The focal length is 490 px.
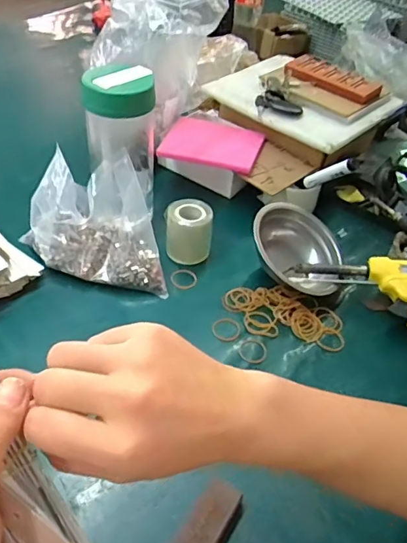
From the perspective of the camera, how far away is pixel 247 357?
21.13 inches

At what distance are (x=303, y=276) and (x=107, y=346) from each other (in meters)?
0.40

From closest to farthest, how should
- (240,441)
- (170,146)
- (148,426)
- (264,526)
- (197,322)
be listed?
(148,426)
(240,441)
(264,526)
(197,322)
(170,146)

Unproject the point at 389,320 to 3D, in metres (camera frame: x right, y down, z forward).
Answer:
(0.214, 0.057, 0.570)

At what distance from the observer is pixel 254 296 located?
60.4cm

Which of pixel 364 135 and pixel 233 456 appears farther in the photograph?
pixel 364 135

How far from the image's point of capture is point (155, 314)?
570 mm

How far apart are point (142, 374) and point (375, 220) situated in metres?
0.58

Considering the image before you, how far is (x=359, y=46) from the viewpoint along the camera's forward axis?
3.033 feet

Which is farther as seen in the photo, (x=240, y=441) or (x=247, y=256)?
(x=247, y=256)

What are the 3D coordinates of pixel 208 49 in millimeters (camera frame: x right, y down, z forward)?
(10, -457, 993)

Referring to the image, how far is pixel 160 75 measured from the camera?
0.75 metres

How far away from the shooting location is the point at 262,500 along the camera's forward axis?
42.9cm

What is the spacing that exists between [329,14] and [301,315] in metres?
1.12

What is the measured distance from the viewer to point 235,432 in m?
0.26

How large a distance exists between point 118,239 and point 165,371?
0.39m

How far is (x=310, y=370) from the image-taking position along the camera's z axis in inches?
21.00

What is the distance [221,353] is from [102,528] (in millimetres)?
207

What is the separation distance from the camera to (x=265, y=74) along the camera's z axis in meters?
0.86

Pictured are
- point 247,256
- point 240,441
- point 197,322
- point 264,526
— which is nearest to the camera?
point 240,441

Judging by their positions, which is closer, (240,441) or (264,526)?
(240,441)

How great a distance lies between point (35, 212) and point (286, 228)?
12.42 inches

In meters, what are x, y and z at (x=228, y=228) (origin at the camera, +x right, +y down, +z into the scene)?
(0.037, -0.063, 0.722)
